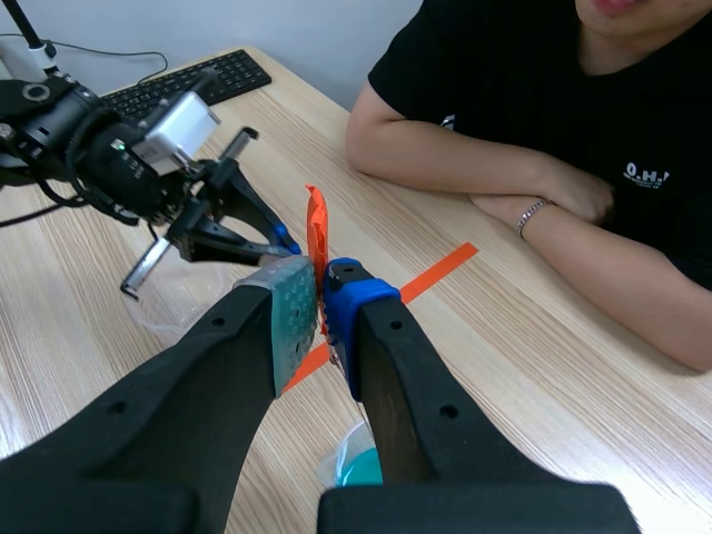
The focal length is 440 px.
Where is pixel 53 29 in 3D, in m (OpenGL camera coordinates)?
(-0.618, 0.472, -0.860)

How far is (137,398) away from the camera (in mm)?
65

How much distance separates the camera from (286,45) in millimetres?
876

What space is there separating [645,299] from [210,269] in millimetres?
481

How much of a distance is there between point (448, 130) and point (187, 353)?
53.3 centimetres

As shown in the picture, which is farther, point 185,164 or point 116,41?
point 116,41

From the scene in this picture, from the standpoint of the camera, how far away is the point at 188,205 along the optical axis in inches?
12.09

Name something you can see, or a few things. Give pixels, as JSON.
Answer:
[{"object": "orange-red tag", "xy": [317, 234]}, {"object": "black keyboard", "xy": [187, 80]}]

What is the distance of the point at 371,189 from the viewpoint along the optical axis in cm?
61.4

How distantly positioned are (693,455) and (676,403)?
0.160 ft

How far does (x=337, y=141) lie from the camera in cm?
67.9

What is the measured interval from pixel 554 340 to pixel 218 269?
39.5cm

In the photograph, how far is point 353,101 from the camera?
3.168ft

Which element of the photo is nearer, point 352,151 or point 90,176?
point 90,176

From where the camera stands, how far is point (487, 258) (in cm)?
53.5

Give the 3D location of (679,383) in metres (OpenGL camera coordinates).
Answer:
(0.321, -0.120, -0.435)

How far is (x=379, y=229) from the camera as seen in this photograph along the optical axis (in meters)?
0.567
